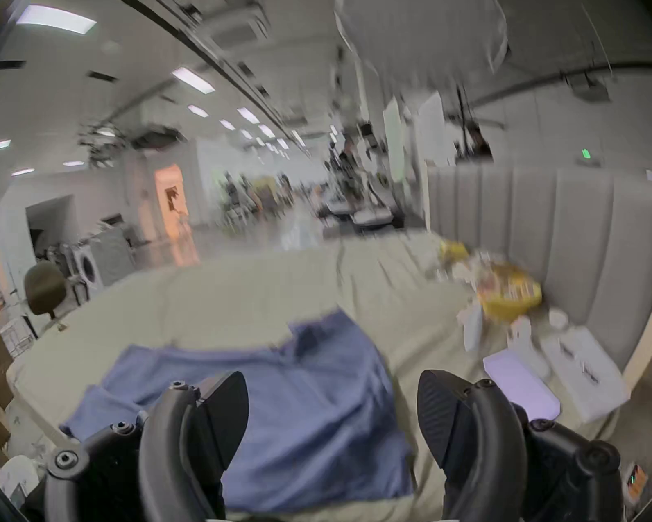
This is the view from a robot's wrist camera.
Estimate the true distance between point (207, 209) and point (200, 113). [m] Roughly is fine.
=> 3.3
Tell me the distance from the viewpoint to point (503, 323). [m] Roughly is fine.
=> 0.4
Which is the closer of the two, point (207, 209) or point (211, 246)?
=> point (211, 246)
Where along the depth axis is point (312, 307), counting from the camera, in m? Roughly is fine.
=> 0.6
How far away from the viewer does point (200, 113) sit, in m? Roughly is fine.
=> 5.9
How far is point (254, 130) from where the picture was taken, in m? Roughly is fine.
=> 6.5
